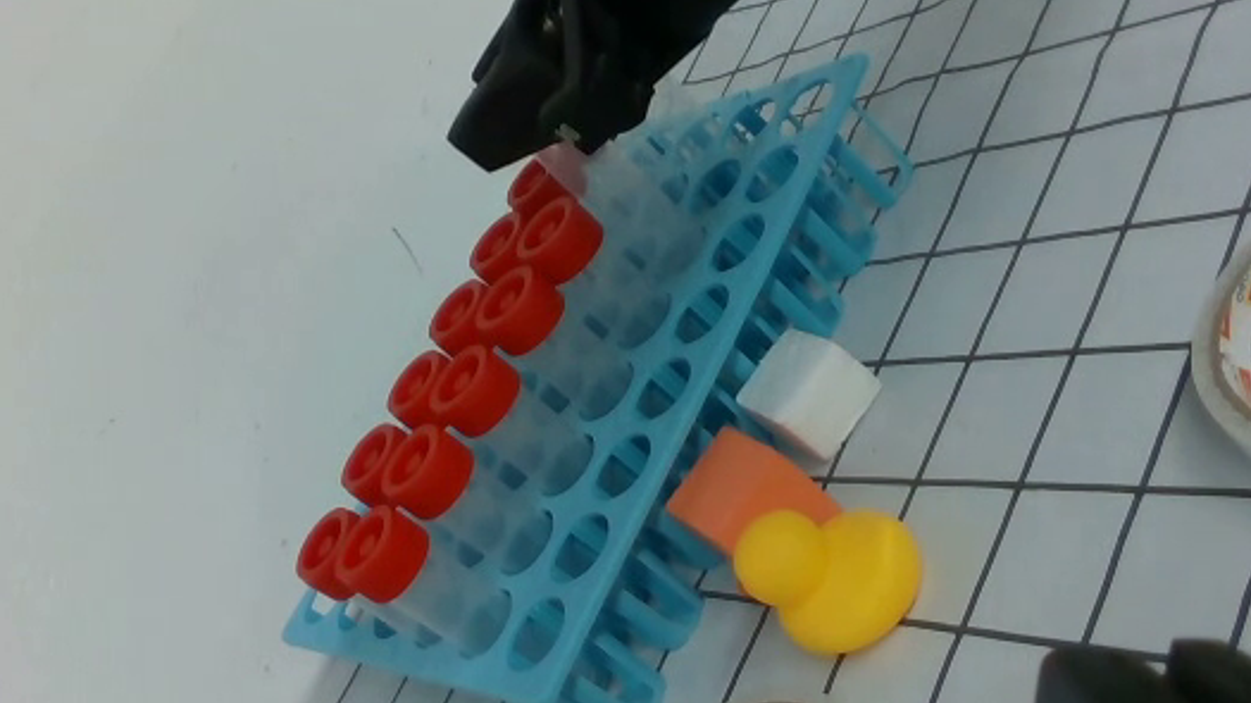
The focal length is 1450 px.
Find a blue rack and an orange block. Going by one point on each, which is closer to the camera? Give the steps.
Blue rack: at (766, 165), depth ≈ 54.5 cm
Orange block: at (744, 477), depth ≈ 45.7 cm
Depths: 45.7 < 54.5
Answer: orange block
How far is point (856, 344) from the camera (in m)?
0.52
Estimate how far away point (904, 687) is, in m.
0.41
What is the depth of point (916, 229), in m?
0.54
